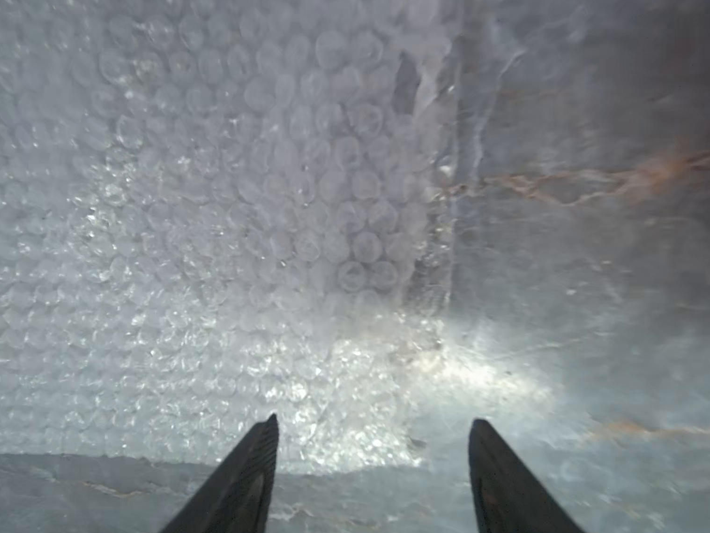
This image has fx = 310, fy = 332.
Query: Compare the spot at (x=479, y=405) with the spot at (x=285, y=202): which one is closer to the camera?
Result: The spot at (x=285, y=202)
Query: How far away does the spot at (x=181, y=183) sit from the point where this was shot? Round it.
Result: 12 cm
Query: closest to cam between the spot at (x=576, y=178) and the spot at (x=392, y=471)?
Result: The spot at (x=576, y=178)
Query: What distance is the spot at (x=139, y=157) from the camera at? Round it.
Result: 12 cm
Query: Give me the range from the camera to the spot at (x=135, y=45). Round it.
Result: 11 cm
